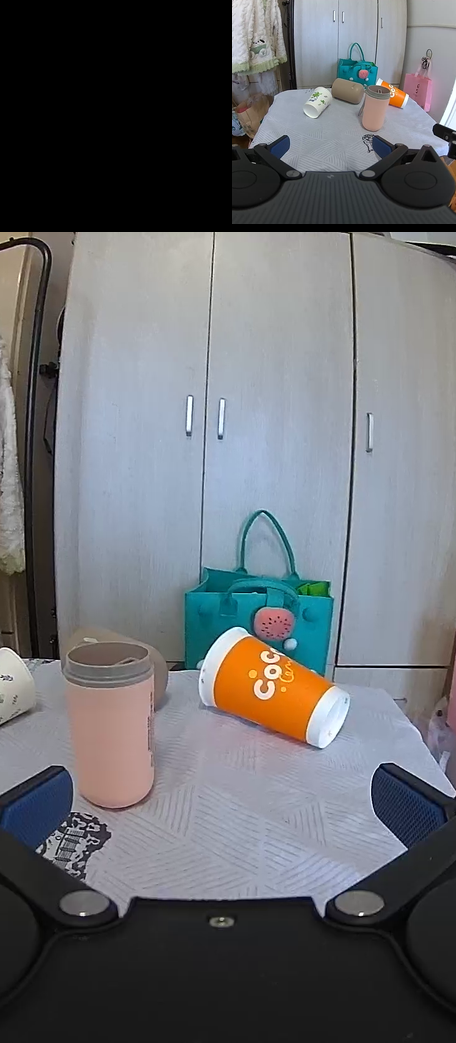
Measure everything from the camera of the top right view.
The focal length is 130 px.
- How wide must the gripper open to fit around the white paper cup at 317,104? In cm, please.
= 5.8
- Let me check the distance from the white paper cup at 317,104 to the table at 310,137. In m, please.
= 0.100
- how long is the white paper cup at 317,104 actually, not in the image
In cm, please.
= 10.2
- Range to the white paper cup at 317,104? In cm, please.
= 36.6
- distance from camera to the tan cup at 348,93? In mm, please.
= 443
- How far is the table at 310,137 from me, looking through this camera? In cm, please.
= 31.0
